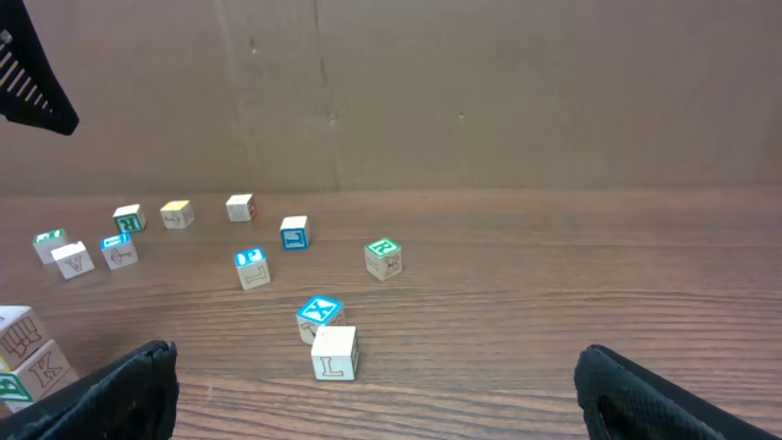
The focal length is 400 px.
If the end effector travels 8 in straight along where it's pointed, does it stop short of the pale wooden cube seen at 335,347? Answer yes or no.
no
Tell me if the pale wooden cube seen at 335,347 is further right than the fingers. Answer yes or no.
no
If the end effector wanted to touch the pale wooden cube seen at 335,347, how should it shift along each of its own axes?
left: 1.6 in; down: 5.6 in; forward: 6.3 in
